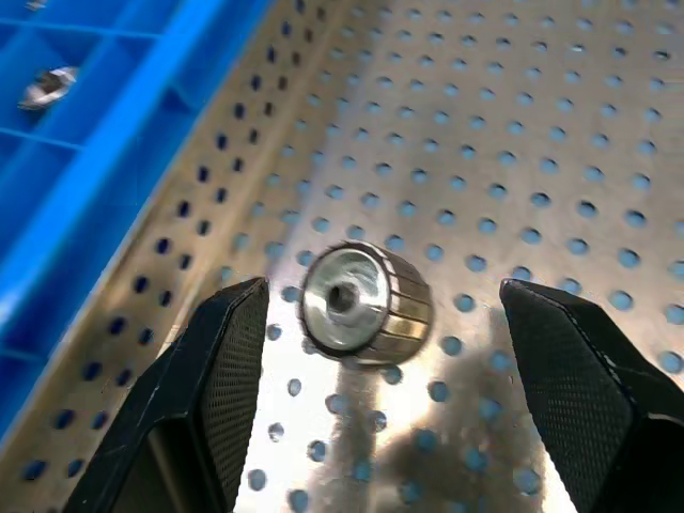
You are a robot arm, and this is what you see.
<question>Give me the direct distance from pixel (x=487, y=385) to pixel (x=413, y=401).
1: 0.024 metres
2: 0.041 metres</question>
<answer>1: 0.024 metres</answer>
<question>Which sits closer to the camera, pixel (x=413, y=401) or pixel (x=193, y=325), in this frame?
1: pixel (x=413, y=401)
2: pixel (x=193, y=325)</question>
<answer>2: pixel (x=193, y=325)</answer>
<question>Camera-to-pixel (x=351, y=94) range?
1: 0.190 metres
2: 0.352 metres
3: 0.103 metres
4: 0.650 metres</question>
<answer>1: 0.190 metres</answer>
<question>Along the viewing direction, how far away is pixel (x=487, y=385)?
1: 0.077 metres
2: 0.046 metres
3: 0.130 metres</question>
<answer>3: 0.130 metres</answer>
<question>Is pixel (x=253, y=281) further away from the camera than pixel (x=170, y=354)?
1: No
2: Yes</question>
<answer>2: Yes</answer>
